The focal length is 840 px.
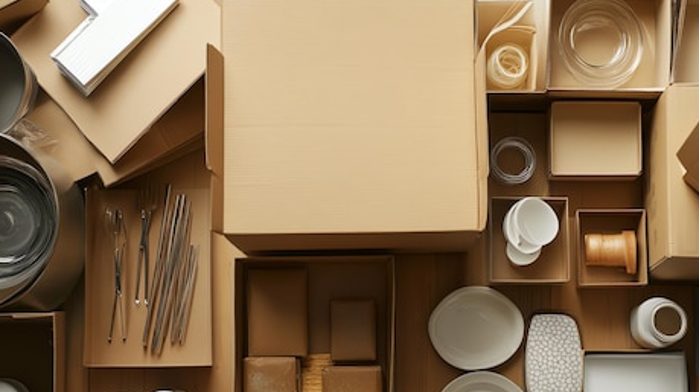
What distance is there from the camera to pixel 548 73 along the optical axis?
4.74 ft

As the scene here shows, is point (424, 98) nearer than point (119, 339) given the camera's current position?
Yes

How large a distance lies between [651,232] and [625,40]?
0.36m

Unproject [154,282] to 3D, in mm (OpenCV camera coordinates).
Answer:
(-355, 159, 1545)

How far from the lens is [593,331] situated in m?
1.52

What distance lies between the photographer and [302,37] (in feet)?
4.12

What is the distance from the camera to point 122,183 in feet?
5.16

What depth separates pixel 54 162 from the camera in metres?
1.46

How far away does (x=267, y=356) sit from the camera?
1.48 metres

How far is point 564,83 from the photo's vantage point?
1517mm

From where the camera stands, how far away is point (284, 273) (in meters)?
1.50

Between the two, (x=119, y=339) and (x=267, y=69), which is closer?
(x=267, y=69)

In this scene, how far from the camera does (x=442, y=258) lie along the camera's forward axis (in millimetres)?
1543

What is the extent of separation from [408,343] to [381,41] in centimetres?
57

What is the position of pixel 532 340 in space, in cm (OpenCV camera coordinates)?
(33, 26, 149)

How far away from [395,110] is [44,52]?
0.65m

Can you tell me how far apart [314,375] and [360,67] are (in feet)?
1.89

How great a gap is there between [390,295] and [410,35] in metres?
0.47

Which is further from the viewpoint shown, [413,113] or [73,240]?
[73,240]

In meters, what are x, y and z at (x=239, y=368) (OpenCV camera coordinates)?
(-0.19, 0.30, 1.45)

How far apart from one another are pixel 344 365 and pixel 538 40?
2.21ft
